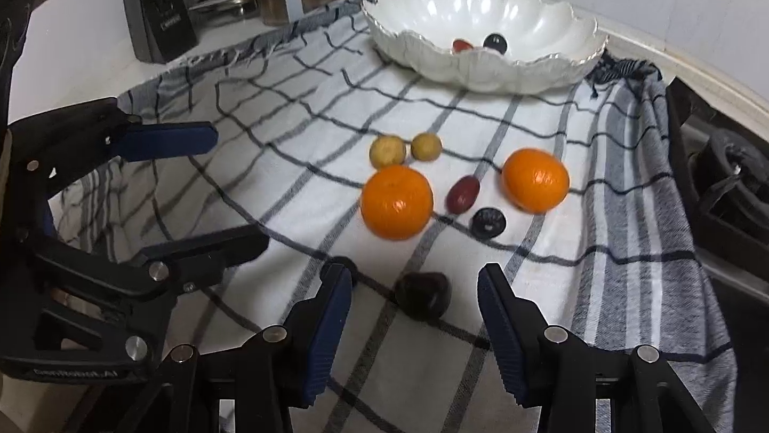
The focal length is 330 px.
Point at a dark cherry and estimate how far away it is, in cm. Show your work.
Pixel: (488, 223)
Edge pixels: (470, 223), (505, 223)
Size in the image = 505 - 470 = 35 px
True size: about 2.2 cm
Distance = focal length * true size / size in the image = 330 * 2.2 / 35 = 20.7 cm
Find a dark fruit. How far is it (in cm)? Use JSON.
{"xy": [423, 296], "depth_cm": 15.7}
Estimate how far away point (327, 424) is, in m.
0.123
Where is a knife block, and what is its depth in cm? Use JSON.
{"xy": [156, 14], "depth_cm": 37.4}
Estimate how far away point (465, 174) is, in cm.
24.0
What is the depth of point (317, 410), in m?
0.128
